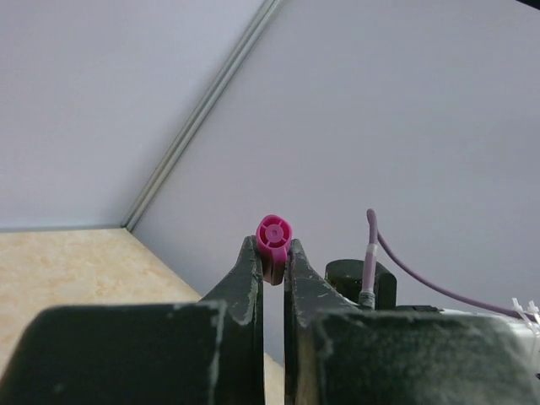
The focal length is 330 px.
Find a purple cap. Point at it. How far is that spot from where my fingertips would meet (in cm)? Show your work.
Where the fingertips would meet: pixel (276, 245), depth ≈ 14.9 cm
Purple cap: pixel (274, 232), depth ≈ 12.3 cm
Forward = object depth - fingertip depth = 12.3 - 14.9 = -2.6 cm
Right of the fingertips ≈ -0.1 cm
Down from the fingertips ≈ -0.8 cm
Straight-line distance = √(forward² + right² + down²) = √((-2.6)² + (-0.1)² + (-0.8)²) = 2.7 cm
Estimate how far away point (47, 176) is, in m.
0.594
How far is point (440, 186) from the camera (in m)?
0.714
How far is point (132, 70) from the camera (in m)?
0.604
